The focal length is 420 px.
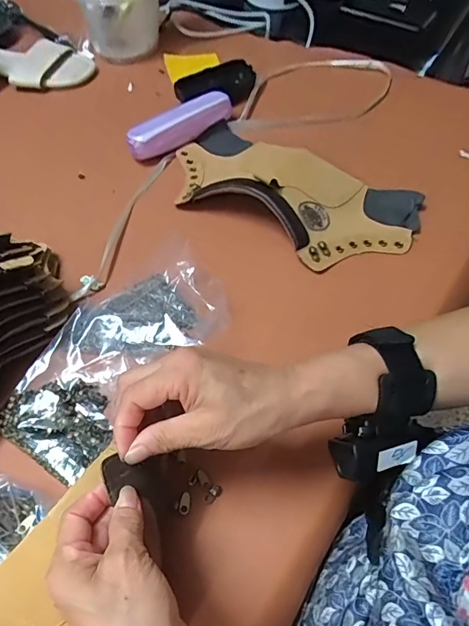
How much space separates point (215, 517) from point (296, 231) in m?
0.313

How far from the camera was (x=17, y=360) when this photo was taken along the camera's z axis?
39.3 centimetres

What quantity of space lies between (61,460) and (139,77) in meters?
0.581

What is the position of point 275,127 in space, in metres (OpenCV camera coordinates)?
(0.047, -0.229, 0.637)

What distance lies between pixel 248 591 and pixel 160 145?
1.719 feet

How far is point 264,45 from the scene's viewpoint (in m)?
0.727

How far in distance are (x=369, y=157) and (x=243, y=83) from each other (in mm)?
200

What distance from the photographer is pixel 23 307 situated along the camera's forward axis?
1.284ft

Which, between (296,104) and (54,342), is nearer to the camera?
(54,342)

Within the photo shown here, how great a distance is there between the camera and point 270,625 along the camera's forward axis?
0.276m

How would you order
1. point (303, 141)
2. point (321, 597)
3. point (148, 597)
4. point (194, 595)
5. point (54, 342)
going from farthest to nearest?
point (303, 141) > point (54, 342) > point (321, 597) > point (194, 595) > point (148, 597)

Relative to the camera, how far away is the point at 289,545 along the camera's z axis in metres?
0.317

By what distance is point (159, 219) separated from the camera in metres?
0.553

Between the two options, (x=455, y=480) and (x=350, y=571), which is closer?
(x=455, y=480)

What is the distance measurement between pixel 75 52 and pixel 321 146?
39.0cm

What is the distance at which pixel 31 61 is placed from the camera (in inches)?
26.79

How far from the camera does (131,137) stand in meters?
0.573

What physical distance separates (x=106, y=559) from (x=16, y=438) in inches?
7.93

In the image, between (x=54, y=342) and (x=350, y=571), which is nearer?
(x=350, y=571)

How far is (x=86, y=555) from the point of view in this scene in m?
0.198

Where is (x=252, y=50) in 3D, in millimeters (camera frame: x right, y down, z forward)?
(17, -363, 728)

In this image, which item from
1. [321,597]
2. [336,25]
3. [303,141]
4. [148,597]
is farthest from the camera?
[336,25]

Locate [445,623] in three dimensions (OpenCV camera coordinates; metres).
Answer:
(0.096, 0.141, 0.172)
